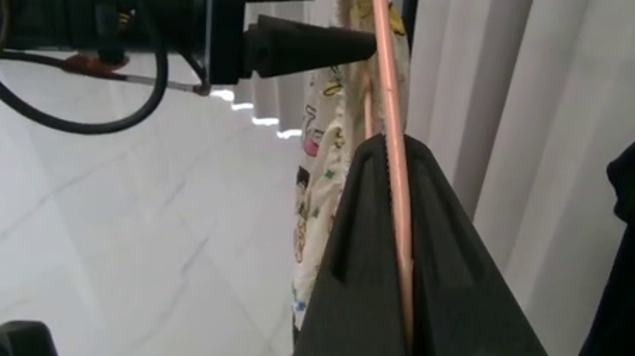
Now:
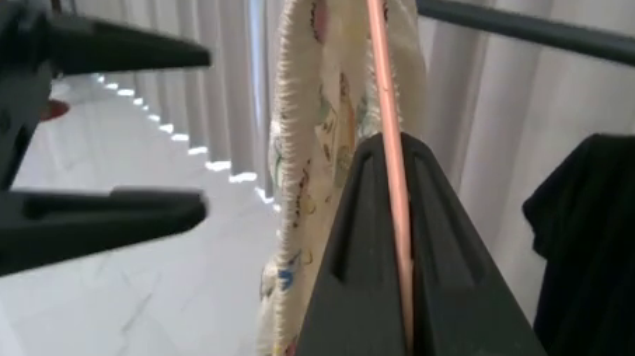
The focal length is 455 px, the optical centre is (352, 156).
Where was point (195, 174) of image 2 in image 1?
[242, 130]
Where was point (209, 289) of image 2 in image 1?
[261, 238]
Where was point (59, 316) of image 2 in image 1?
[124, 255]
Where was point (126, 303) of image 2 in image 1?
[184, 247]
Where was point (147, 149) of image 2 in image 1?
[201, 102]
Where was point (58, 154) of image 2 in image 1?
[118, 105]
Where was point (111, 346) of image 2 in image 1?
[171, 285]
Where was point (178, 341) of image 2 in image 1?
[233, 284]
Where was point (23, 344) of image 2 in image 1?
[93, 278]
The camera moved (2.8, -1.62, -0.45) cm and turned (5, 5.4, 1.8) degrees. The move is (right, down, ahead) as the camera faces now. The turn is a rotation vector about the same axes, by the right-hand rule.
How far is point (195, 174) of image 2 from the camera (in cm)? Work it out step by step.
Match in image 1: (242, 130)
Lens distortion: small
Without the rotation = (242, 130) rotated by (-5, -5.4, -1.8) degrees = (195, 174)
Parallax in x = 195 - 195 = 0 px, too small to triangulate
Estimated depth: about 216.3 cm
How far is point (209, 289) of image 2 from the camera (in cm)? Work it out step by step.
Match in image 1: (261, 238)
Lens distortion: small
Without the rotation = (261, 238) rotated by (-5, -5.4, -1.8) degrees = (216, 286)
Parallax in x = 216 - 209 = 7 px, too small to triangulate
Estimated depth: about 155.4 cm
